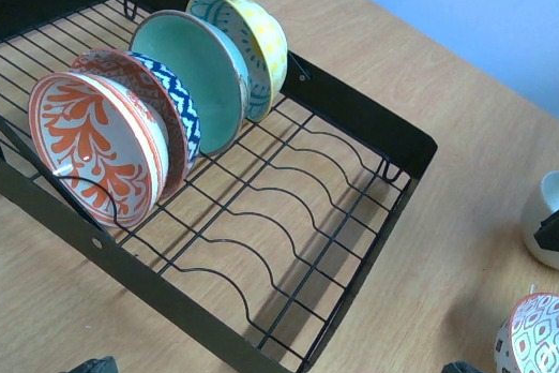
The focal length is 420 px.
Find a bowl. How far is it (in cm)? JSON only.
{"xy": [95, 132], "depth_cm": 33.1}
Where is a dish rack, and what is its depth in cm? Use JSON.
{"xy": [257, 257], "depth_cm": 35.7}
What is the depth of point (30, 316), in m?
0.29
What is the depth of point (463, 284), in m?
0.40
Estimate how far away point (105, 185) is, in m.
0.34
